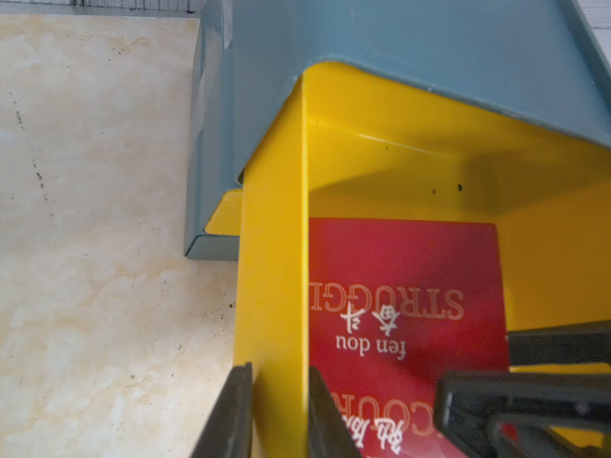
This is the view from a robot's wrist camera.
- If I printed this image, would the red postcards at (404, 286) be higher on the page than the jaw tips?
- yes
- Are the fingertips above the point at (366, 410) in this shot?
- yes
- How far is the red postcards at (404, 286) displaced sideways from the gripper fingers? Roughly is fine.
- 6 cm to the right
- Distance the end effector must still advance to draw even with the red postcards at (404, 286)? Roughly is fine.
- 4 cm
